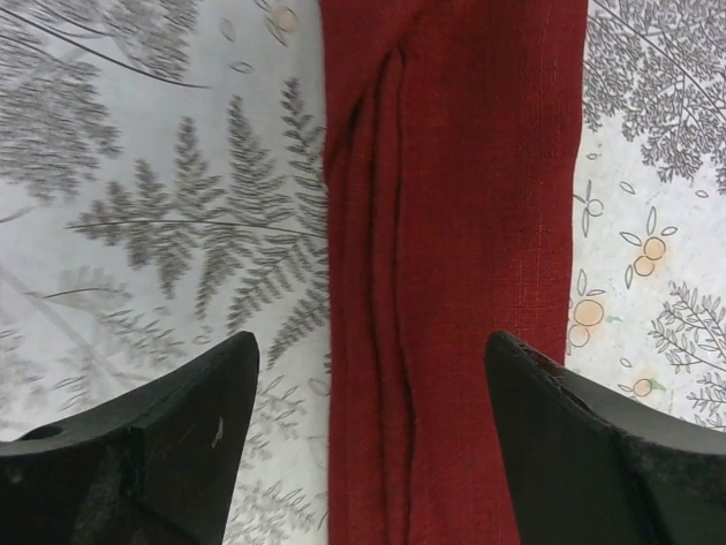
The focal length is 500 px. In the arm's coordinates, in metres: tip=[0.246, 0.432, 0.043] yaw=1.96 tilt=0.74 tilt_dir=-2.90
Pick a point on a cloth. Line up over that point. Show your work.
Cloth: at (455, 74)
Where the gripper would land: (363, 326)
Gap right in the image ≈ 0.031 m
Gap up in the image ≈ 0.083 m
Image right, in the arm's axes = (cos(yaw), sin(yaw)) = (cos(1.96), sin(1.96)) = (-0.379, 0.925)
Image up, in the arm's axes = (-sin(yaw), cos(yaw)) = (-0.925, -0.379)
Move = gap right × image right + gap up × image up = 0.031 × (-0.379, 0.925) + 0.083 × (-0.925, -0.379) = (-0.089, -0.003) m
New position = tip + move = (0.246, 0.432) + (-0.089, -0.003) = (0.157, 0.429) m
Distance to move = √((-0.089)² + (-0.003)²) = 0.089 m
Lined up to begin with (within 0.02 m)? 0.089 ≥ 0.02, so no
